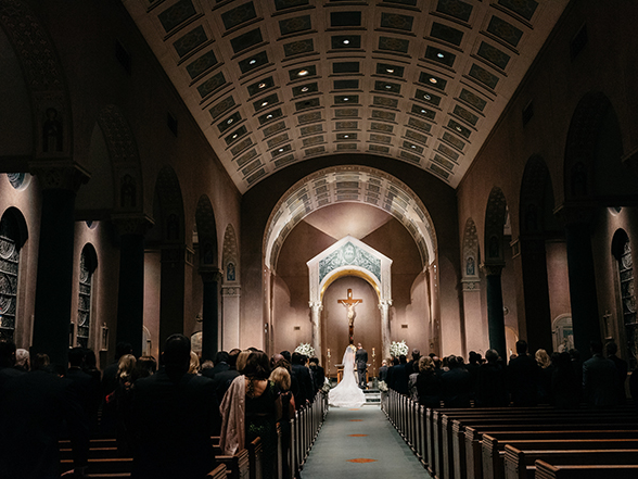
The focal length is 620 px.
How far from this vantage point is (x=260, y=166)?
84.6 ft

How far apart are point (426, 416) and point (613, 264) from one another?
1186cm

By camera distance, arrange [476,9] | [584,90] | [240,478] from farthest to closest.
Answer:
[476,9], [584,90], [240,478]

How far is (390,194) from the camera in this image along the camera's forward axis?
3047 cm

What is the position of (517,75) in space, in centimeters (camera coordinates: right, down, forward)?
(533, -441, 1653)

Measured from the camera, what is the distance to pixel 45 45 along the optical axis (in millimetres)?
10040

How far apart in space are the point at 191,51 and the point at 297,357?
868cm

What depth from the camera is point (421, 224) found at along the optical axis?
1186 inches

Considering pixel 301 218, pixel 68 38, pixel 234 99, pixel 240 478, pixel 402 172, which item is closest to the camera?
pixel 240 478

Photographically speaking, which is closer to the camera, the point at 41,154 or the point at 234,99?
the point at 41,154

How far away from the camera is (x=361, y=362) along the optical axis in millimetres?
25988

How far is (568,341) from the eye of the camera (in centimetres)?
2425

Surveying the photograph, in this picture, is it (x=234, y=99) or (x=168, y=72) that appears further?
(x=234, y=99)

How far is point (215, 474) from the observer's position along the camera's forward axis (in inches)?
157

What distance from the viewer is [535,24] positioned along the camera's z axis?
14413mm

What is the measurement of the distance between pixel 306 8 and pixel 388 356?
19774mm

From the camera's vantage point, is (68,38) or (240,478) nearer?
(240,478)

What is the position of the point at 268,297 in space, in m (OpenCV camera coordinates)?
(-2.35, 2.68, 28.81)

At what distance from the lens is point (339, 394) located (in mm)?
23928

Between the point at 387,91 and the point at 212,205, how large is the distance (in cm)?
720

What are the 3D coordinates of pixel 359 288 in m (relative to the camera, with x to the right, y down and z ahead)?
(2.42, 2.90, 36.65)

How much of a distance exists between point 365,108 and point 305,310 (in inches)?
602

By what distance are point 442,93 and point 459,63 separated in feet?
7.47
